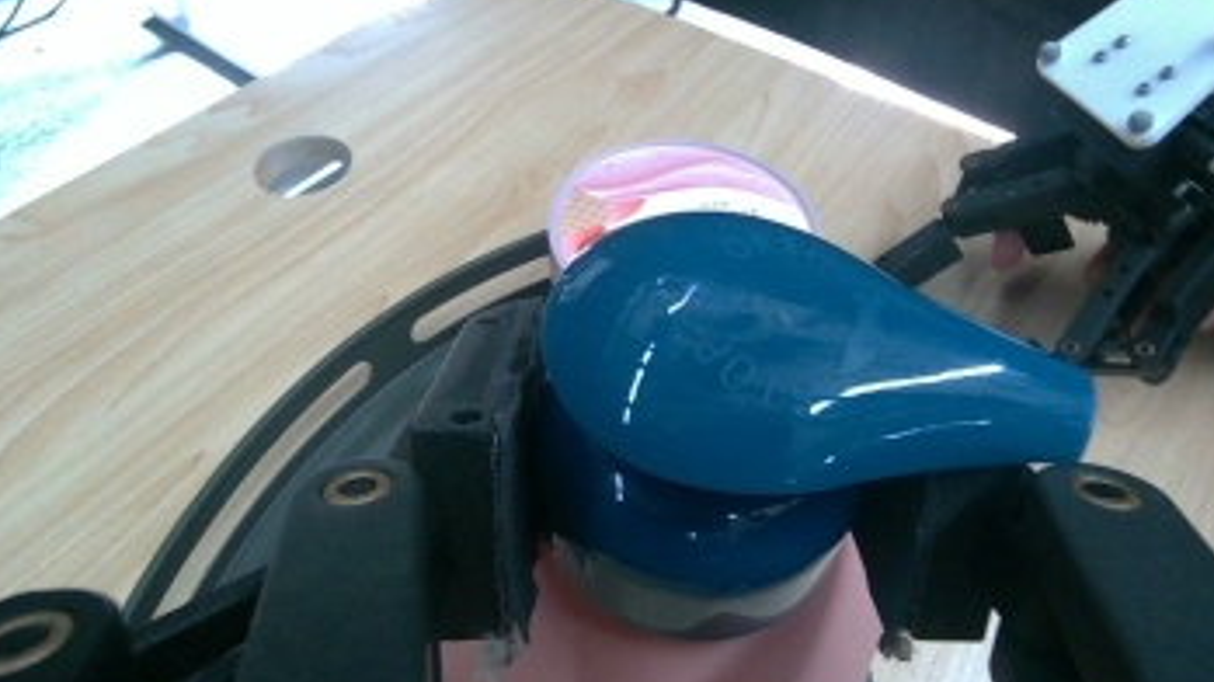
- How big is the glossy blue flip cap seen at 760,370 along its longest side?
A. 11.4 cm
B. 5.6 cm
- B. 5.6 cm
